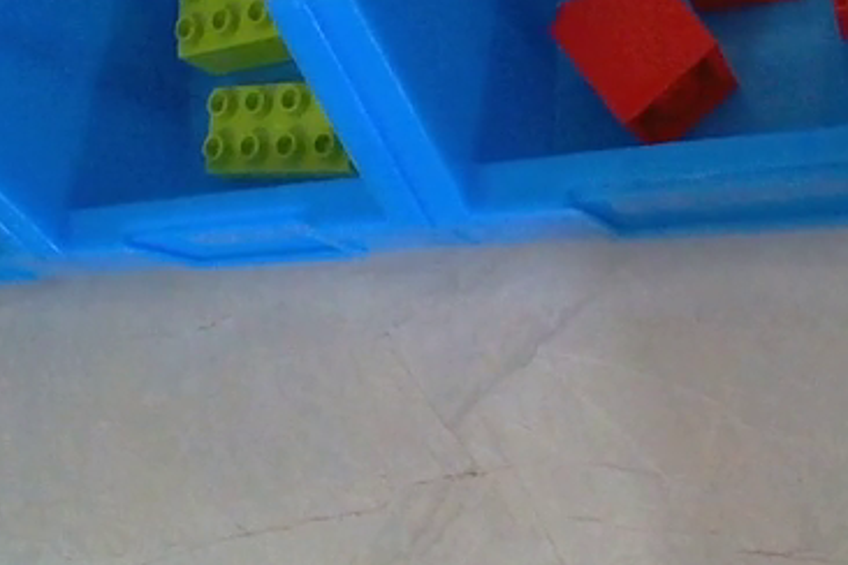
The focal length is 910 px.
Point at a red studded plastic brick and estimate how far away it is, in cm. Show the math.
Pixel: (633, 33)
Endpoints: (597, 92), (689, 10)
Apparent size = √((689 − 597)² + (92 − 10)²) = 123 px
Physical size ≈ 3.2 cm
Distance = focal length × physical size / apparent size = 910 × 3.2 / 123 = 23.7 cm
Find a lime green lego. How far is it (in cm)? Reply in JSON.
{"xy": [225, 28], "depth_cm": 31.2}
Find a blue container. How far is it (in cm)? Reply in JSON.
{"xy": [5, 121], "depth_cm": 28.1}
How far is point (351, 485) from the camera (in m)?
0.317
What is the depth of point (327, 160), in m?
0.309
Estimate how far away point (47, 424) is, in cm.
37.9
